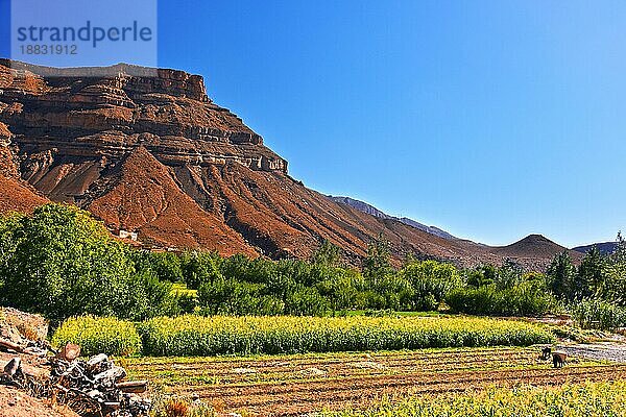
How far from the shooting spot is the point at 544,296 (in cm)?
4531

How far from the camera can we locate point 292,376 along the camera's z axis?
53.2ft

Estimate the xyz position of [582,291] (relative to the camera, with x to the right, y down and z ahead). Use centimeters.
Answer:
(3088, 950, 6056)

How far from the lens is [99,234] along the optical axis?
31.1 m

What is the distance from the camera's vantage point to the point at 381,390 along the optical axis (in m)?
14.7

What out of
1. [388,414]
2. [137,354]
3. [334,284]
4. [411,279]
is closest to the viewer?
[388,414]

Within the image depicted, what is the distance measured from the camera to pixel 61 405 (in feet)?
27.8

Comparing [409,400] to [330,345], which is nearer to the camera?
[409,400]

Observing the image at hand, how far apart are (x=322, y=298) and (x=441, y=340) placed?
1404cm

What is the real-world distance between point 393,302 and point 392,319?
18.7 meters

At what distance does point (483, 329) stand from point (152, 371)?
1606cm

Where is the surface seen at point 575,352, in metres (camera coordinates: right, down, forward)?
(11.81, 6.51, 23.81)

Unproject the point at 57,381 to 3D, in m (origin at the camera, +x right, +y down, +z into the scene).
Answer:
(-4.40, 2.98, 9.12)

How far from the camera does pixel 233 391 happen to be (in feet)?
45.9

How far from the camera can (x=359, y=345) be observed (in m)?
22.5

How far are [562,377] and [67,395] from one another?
49.7ft

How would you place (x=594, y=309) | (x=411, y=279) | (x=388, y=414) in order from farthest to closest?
1. (x=411, y=279)
2. (x=594, y=309)
3. (x=388, y=414)

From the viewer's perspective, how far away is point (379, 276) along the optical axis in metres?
58.7

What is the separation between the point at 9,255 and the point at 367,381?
19.1 meters

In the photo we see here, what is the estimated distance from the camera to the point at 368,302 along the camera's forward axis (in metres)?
43.4

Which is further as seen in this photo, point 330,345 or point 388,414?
point 330,345

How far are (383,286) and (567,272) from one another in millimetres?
27444

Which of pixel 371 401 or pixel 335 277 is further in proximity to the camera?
pixel 335 277
